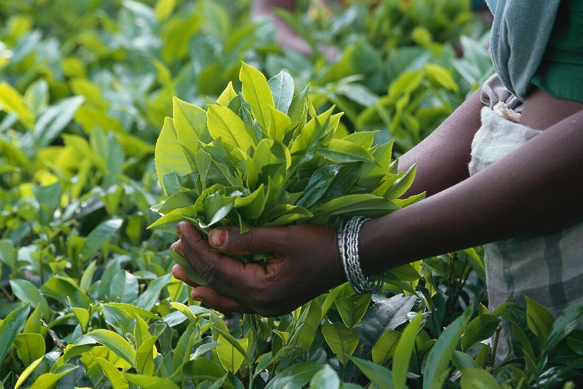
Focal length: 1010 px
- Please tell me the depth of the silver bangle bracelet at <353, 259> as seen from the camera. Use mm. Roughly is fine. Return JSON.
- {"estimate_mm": 832}
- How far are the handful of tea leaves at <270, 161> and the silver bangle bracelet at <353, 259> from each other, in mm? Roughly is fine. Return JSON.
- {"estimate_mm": 107}
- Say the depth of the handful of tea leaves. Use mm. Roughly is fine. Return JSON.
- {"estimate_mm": 846}
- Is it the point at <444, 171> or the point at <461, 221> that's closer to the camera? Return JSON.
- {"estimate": "point at <461, 221>"}
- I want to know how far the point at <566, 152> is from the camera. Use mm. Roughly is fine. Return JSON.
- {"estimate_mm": 789}
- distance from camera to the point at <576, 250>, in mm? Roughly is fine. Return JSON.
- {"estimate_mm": 854}
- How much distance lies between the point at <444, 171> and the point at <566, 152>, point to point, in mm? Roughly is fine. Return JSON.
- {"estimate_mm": 225}
